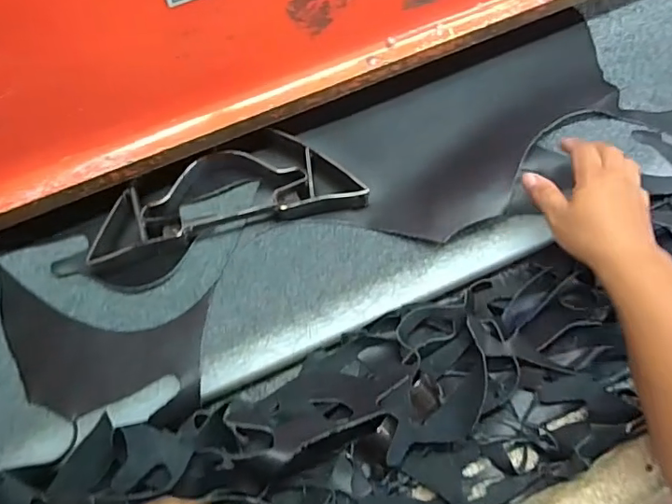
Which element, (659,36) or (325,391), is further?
(659,36)

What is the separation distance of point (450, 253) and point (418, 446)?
0.18 m

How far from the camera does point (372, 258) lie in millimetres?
519

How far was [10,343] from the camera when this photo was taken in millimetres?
478

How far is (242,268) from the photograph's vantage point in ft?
1.68

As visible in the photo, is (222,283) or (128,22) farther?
(222,283)

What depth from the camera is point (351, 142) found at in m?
0.56

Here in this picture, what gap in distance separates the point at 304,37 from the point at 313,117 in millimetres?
265

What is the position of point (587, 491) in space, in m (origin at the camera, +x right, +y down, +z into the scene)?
(0.203, 0.193, 0.438)

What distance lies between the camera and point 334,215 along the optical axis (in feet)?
1.76

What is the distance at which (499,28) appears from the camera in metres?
0.56

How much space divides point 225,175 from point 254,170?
1.23 inches

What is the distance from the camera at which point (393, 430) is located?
0.45 meters

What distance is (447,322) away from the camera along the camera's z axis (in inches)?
19.88

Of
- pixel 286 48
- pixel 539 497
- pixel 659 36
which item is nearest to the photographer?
pixel 539 497

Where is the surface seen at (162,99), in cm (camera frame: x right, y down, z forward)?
(-15.9, -14.0, 48.2)

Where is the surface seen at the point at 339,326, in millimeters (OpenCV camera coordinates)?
(3, 69, 497)

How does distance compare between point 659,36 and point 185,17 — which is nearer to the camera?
point 185,17

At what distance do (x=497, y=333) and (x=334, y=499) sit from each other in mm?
203

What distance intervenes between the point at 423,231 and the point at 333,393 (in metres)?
0.17

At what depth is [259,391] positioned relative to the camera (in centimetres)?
50.8

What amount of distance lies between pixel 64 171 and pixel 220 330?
19.8cm

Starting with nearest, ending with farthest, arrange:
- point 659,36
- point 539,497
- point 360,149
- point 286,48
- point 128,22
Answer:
1. point 128,22
2. point 539,497
3. point 286,48
4. point 360,149
5. point 659,36
